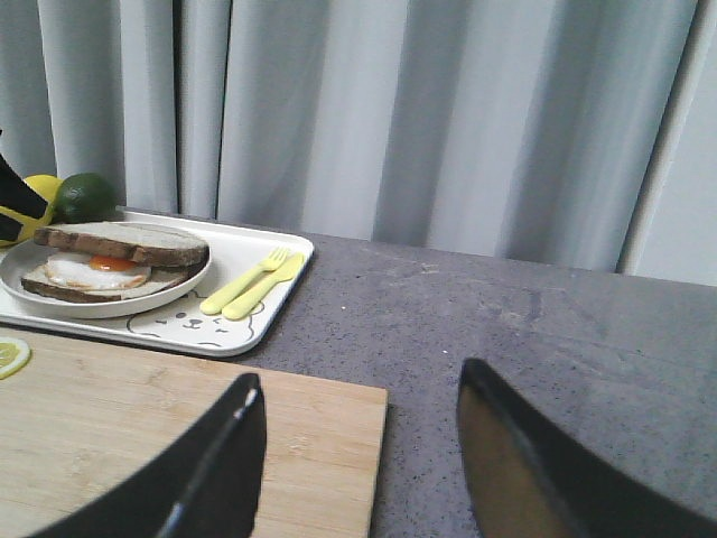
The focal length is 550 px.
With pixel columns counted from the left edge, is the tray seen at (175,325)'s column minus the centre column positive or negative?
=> Negative
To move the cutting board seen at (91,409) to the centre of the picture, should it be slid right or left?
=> Right
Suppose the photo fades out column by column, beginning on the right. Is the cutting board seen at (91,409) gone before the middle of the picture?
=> No
